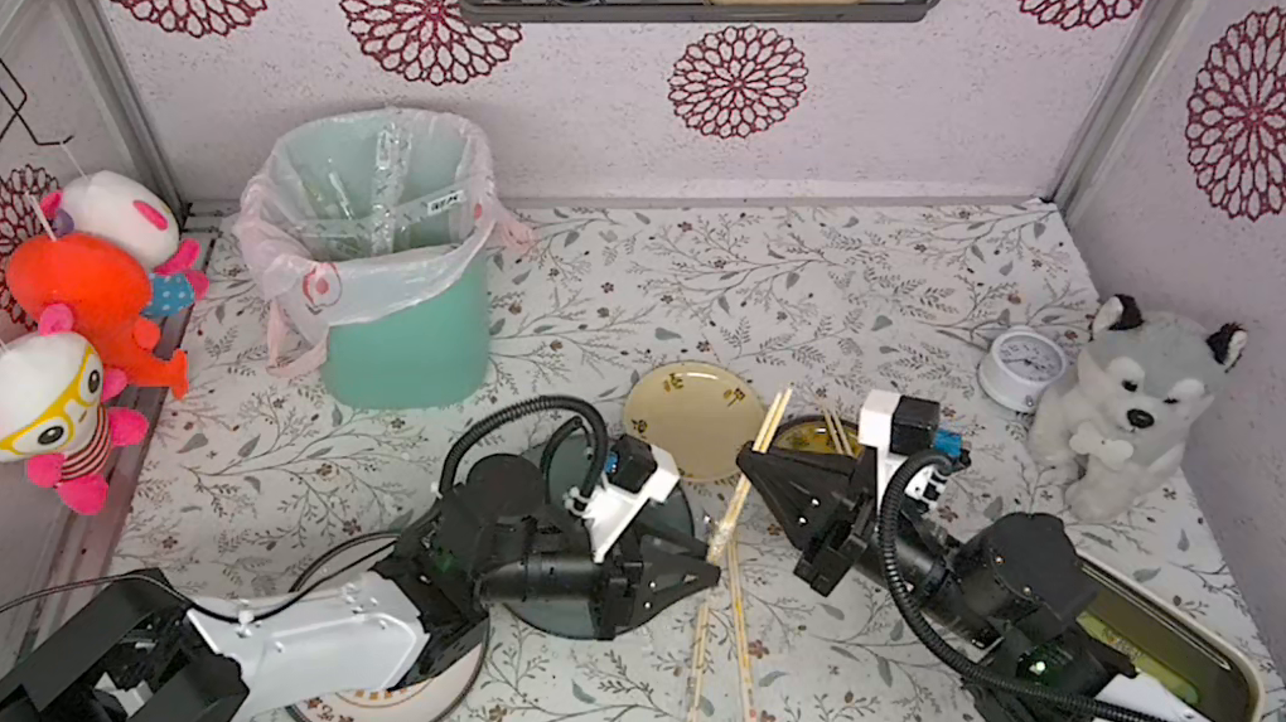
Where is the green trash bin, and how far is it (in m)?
(375, 223), 0.923 m
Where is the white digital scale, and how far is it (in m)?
(1094, 585), 0.565 m
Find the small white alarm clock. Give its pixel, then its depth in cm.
(1023, 362), 103.4 cm
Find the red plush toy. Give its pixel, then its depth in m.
(104, 286), 0.924 m
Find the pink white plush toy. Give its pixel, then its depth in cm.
(106, 207), 95.6 cm
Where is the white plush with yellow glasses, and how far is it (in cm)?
(46, 402), 81.1 cm
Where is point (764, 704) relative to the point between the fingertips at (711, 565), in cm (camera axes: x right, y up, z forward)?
6.0, -15.1, 8.8
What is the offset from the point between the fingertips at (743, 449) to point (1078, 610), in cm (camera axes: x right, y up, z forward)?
17.5, -7.3, -13.5
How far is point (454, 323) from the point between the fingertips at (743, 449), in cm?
29.1
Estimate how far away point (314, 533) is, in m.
0.95
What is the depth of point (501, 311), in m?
1.13
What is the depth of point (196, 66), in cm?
111.5
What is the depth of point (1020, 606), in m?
0.57
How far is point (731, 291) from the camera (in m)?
1.15
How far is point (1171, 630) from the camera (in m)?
0.82
